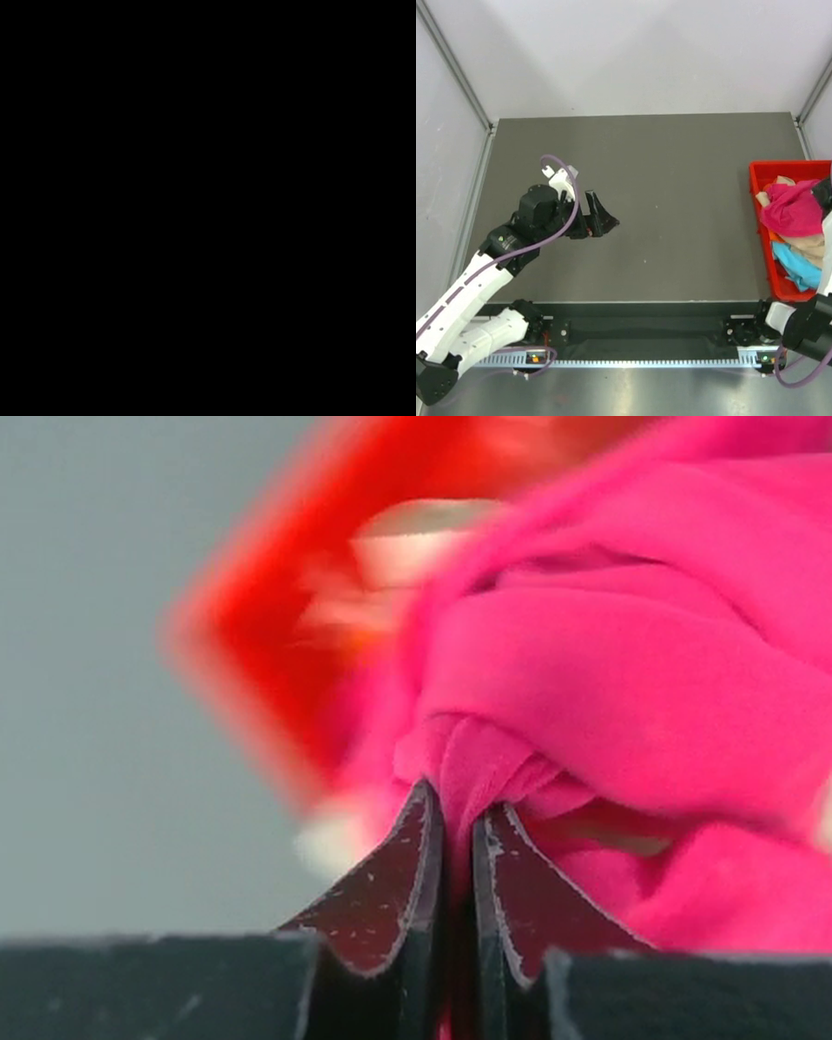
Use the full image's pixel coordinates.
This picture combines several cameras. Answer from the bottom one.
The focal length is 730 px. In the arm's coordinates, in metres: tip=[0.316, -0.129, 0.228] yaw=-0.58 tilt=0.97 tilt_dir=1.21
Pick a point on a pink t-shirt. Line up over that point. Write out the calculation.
Pink t-shirt: at (684, 655)
Spot straight below the gripper: (603, 765)
Error right in the picture ≈ 0.043 m
Error up in the picture ≈ 0.031 m
Picture right, in the arm's axes = (cos(yaw), sin(yaw)) = (cos(-0.58), sin(-0.58)) = (0.836, -0.548)
Picture up, in the arm's axes = (-sin(yaw), cos(yaw)) = (0.548, 0.836)
Move = error right × picture right + error up × picture up = 0.043 × (0.836, -0.548) + 0.031 × (0.548, 0.836) = (0.053, 0.002) m
Target = tip + move = (0.316, -0.129) + (0.053, 0.002) = (0.369, -0.127) m
Length of the move = √(0.053² + 0.002²) = 0.053 m
Lined up already (within 0.02 m)? 0.053 ≥ 0.02, so no
